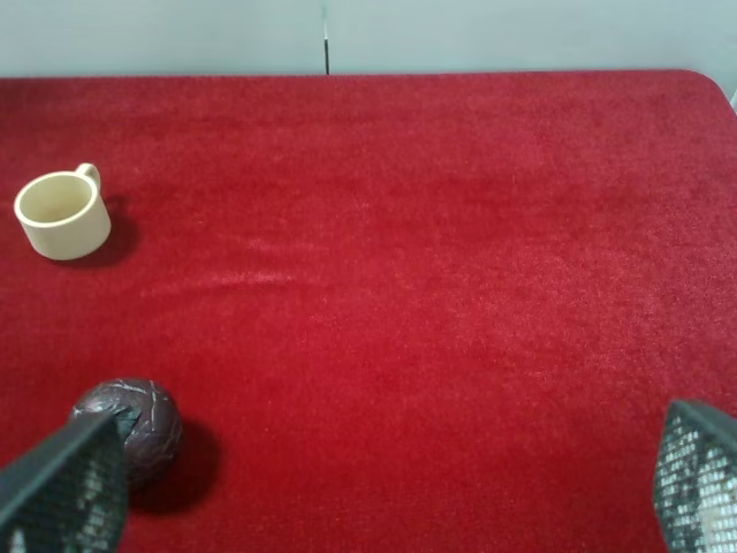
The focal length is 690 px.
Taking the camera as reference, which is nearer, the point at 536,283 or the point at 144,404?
the point at 144,404

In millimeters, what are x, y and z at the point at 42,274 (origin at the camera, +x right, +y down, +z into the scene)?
(-224, -4, 485)

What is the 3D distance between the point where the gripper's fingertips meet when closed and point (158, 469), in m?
0.28

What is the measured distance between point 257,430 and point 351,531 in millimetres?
81

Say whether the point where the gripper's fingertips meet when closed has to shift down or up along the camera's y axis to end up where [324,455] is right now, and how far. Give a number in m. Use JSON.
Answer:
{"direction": "down", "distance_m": 0.068}

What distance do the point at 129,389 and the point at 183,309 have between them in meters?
0.10

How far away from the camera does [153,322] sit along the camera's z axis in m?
0.46

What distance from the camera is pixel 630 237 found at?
0.52 meters

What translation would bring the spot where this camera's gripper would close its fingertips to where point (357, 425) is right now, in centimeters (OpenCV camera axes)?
(-1.0, 5.4, 28.4)

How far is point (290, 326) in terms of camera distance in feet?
1.49

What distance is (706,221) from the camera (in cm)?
53.1

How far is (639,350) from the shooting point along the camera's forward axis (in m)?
0.44

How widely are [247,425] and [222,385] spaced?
3.3 cm

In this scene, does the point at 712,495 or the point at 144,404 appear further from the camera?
the point at 144,404

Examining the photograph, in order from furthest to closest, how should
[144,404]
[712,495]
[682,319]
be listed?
1. [682,319]
2. [144,404]
3. [712,495]

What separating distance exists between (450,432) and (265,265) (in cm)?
17.8

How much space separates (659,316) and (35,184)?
44.0 centimetres

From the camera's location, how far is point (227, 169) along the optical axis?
1.844ft

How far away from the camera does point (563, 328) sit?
17.89 inches

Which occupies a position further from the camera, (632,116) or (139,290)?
(632,116)

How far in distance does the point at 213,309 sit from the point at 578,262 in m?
0.26

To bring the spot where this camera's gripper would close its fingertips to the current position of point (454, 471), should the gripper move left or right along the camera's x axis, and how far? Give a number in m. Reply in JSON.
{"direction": "right", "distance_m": 0.044}

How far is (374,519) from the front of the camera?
367 millimetres

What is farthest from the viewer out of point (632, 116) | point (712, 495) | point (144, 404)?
point (632, 116)

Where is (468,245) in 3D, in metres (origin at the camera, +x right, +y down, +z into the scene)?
(0.075, -0.025, 0.506)

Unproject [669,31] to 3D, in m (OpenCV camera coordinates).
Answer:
(0.295, -0.242, 0.681)

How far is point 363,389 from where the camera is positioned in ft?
1.38
